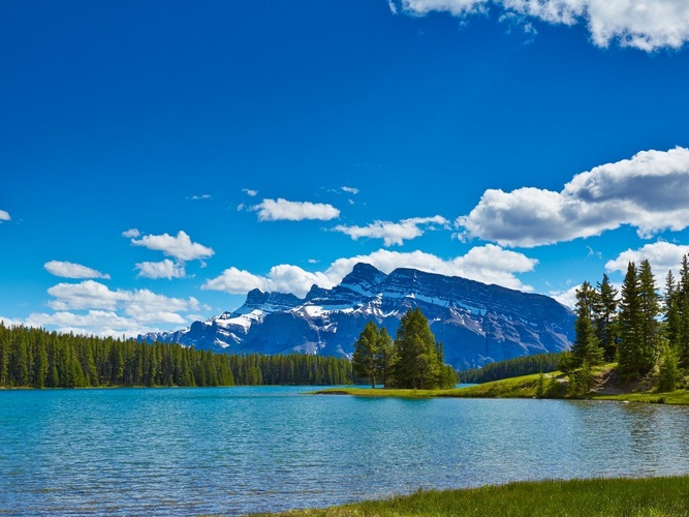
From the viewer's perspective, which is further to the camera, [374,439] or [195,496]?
[374,439]

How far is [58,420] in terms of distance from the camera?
76727mm

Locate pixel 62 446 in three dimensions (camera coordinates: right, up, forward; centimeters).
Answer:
(-2295, -1529, 5065)

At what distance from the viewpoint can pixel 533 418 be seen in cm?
7319

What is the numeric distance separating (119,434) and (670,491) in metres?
50.1

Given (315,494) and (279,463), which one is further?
(279,463)

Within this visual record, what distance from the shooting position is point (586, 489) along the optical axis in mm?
26791

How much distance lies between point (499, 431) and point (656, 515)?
40.7 meters

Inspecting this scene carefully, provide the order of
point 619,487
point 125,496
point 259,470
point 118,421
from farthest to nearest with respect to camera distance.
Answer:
point 118,421 > point 259,470 > point 125,496 > point 619,487

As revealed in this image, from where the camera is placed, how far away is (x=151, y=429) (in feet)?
214

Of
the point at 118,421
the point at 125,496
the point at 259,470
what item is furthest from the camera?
the point at 118,421

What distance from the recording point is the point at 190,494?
3159cm

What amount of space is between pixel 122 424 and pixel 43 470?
114 ft

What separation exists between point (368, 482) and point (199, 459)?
1447 cm

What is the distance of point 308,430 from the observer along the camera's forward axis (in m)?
61.8

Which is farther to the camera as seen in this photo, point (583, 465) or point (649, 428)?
point (649, 428)

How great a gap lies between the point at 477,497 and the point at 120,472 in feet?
75.9

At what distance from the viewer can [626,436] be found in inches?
2086

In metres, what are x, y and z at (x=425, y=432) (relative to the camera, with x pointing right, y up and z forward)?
(7.54, -16.35, 58.62)

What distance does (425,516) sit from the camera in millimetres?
22145

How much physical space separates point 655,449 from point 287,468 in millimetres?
26828

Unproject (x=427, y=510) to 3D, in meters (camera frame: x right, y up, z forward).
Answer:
(3.13, -9.55, 23.73)

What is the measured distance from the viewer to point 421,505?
82.0 ft
